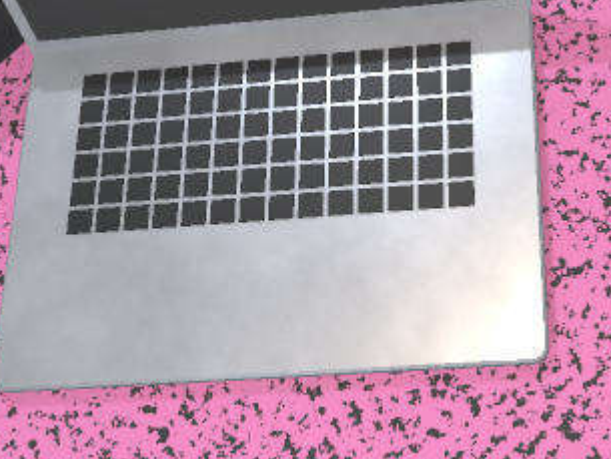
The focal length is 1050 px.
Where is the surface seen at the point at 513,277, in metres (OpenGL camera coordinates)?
(0.122, -0.029, -0.610)

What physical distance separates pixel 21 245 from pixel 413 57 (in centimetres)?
27.8

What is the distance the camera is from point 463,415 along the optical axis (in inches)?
23.99

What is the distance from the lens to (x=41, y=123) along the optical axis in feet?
2.421

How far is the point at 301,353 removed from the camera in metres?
0.637

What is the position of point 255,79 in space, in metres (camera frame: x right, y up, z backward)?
(-0.032, 0.099, -0.698)

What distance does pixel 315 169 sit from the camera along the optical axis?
2.189 ft

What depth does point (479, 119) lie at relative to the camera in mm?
644

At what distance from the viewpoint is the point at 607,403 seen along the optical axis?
1.920ft

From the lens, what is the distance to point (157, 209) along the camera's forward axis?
2.272 ft

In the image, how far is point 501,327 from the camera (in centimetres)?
60.4
